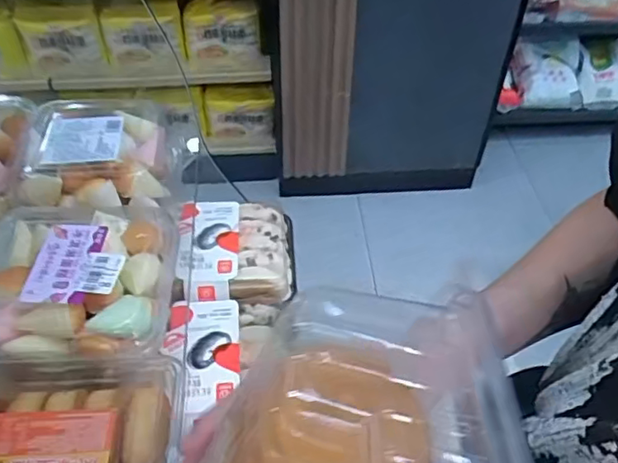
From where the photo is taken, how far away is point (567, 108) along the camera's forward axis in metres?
1.902

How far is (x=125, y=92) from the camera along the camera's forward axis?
154.7 cm

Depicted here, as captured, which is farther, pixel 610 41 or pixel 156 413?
pixel 610 41

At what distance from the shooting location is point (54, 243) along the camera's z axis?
45.7 cm

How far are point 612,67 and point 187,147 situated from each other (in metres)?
1.372

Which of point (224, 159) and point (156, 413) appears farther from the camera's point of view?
point (224, 159)

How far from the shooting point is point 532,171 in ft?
6.093

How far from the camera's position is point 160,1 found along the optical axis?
1.439 meters

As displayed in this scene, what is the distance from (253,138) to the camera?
177.0 centimetres

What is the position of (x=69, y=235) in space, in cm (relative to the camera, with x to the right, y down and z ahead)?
(-19.2, 0.3, 46.4)

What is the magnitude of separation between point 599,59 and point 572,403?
190.0 centimetres

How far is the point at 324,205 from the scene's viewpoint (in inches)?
72.63

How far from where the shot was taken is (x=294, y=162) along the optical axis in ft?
5.769

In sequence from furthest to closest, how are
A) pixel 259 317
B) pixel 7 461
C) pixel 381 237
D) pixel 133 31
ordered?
pixel 381 237
pixel 133 31
pixel 259 317
pixel 7 461

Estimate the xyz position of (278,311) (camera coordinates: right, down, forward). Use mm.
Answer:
(-33, 86, 626)

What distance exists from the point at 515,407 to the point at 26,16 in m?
1.518

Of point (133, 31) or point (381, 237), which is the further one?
point (381, 237)

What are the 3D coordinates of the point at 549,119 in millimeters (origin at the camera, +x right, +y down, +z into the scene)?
(777, -362, 1902)

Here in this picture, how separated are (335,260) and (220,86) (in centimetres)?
64.0

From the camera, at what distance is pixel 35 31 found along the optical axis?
142.4cm

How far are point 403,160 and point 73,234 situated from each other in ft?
4.588

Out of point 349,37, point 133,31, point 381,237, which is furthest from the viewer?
point 381,237

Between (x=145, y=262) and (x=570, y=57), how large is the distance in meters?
1.798
